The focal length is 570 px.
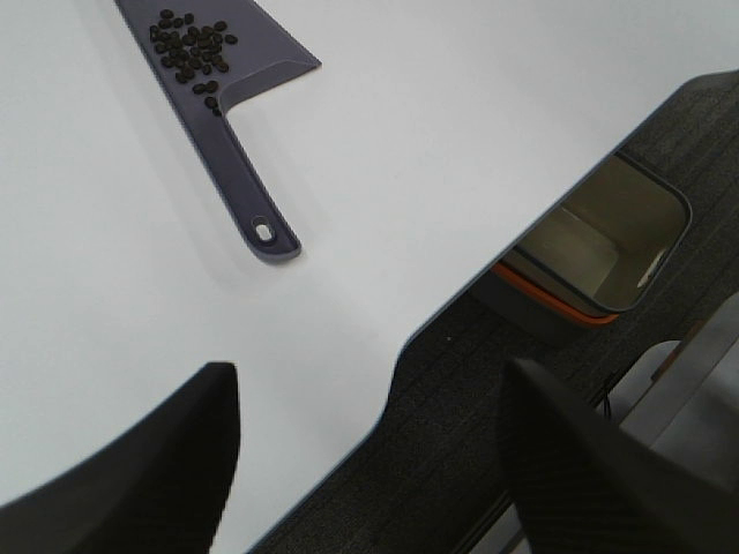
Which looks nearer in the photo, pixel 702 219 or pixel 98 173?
pixel 98 173

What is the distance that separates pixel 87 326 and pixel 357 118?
232mm

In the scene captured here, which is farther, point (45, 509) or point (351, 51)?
point (351, 51)

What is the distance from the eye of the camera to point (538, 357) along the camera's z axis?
104.0cm

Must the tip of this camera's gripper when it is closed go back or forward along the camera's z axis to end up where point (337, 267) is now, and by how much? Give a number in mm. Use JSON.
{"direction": "forward", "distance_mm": 253}

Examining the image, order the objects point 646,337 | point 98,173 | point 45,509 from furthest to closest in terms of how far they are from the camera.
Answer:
point 646,337 > point 98,173 > point 45,509

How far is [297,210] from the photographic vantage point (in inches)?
15.44

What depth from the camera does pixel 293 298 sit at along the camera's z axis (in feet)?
1.195

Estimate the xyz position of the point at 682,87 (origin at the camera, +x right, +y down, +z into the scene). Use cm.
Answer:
(24.7, -12.9, 45.0)

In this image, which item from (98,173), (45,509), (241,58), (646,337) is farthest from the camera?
(646,337)

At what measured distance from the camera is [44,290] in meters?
0.366

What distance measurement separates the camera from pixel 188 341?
352 millimetres

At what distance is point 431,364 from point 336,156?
2.232 ft

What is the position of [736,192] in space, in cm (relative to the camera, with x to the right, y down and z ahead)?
(79.0, -12.8, 123.2)

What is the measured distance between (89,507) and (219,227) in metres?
0.328

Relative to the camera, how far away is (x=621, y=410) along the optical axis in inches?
27.12

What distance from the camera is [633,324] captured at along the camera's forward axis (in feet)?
3.570

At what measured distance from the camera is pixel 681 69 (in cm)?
45.3

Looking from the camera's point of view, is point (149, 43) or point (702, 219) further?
point (702, 219)

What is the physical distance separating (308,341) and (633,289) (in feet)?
2.341

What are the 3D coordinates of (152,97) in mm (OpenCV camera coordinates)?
(-162, -117, 435)

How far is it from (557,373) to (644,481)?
1.037 metres

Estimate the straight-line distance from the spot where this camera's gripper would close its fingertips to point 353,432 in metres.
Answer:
0.220

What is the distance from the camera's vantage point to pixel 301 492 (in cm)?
31.5

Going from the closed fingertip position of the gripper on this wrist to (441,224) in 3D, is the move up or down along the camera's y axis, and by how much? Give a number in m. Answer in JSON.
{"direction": "up", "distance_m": 0.050}

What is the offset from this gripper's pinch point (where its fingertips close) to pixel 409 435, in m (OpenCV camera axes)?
(0.071, 0.279, 0.845)
